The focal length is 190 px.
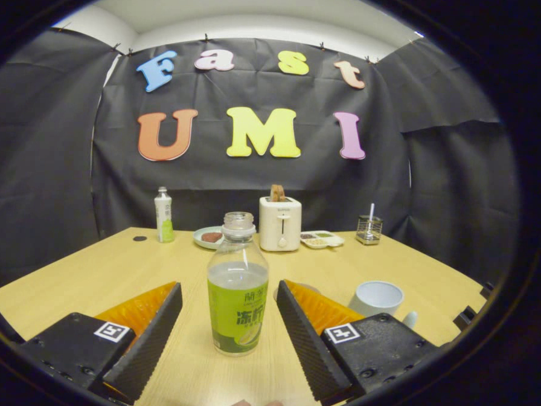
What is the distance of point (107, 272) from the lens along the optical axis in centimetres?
31.5

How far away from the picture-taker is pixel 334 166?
89.5cm

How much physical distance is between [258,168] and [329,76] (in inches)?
32.18

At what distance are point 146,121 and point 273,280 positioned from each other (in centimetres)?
97.9

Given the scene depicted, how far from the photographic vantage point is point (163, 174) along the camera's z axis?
0.786 m

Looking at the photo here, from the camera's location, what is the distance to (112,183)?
2.426 feet

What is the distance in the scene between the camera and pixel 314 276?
0.433 meters

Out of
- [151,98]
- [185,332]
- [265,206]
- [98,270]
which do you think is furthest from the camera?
[151,98]

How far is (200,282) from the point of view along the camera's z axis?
14.36 inches

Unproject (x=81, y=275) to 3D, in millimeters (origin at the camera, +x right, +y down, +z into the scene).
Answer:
(-439, 201, 258)

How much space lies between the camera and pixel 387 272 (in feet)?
1.358

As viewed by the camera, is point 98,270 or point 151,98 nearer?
point 98,270

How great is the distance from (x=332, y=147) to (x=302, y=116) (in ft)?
0.741

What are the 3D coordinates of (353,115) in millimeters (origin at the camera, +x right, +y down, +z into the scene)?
(482, -541, 893)

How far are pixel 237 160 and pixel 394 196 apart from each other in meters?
0.895

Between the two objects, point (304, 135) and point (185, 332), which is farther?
point (304, 135)

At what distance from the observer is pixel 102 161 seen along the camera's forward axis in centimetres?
69.7

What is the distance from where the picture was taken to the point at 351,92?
88.8 centimetres

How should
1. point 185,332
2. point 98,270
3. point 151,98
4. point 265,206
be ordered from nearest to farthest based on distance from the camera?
1. point 185,332
2. point 98,270
3. point 265,206
4. point 151,98

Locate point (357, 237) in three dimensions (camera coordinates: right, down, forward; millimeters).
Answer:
(353, 153, 713)

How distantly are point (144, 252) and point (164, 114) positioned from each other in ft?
2.494

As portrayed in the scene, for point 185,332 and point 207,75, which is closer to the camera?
point 185,332

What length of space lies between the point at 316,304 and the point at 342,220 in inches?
34.65
